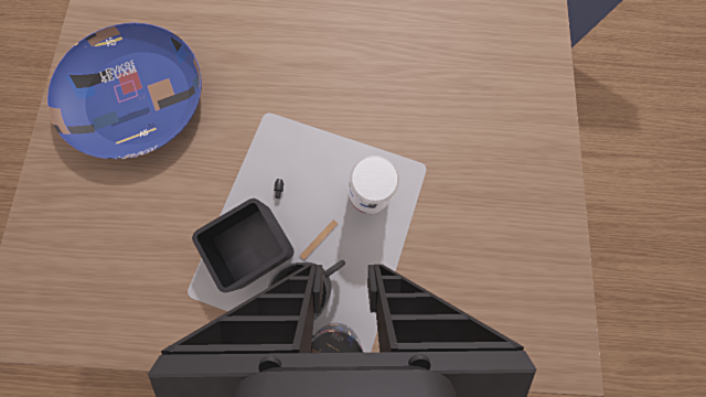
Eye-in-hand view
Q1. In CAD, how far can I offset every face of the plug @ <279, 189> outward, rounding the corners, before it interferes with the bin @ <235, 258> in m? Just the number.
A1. 0.02

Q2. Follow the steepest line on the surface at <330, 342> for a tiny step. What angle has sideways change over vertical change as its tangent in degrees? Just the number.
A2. 90

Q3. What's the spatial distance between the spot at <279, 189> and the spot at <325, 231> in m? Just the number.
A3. 0.11

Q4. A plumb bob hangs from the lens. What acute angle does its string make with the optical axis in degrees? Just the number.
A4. 11

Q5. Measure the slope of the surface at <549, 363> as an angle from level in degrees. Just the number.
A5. 0

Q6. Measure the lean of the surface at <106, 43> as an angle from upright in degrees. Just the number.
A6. 51

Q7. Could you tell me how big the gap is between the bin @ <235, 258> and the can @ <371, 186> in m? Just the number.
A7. 0.13

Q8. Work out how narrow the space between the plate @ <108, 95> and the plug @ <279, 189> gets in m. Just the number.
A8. 0.18

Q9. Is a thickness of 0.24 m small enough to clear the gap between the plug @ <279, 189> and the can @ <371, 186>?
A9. No.

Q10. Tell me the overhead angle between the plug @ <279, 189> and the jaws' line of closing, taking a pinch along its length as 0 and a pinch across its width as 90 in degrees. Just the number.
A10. 86

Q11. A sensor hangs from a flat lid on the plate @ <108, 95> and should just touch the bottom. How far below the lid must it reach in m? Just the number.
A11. 0.03

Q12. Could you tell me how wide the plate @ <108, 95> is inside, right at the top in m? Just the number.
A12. 0.27

